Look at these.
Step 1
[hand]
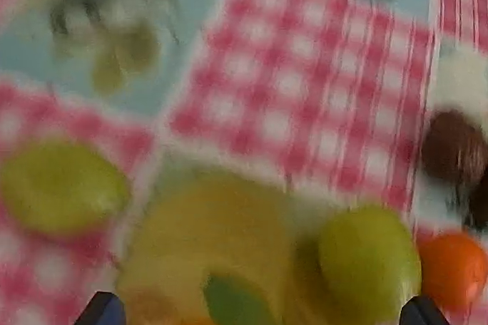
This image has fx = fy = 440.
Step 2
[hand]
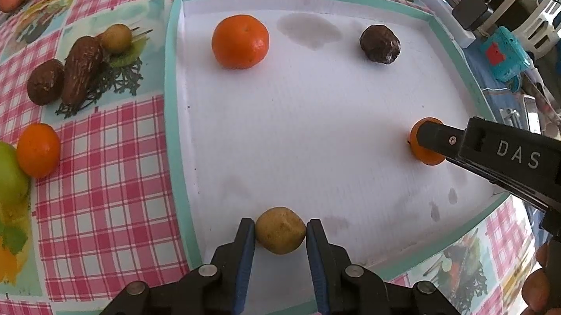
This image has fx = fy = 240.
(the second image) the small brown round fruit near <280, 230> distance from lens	0.115 metres.
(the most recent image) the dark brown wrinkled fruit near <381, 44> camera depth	0.169 metres.
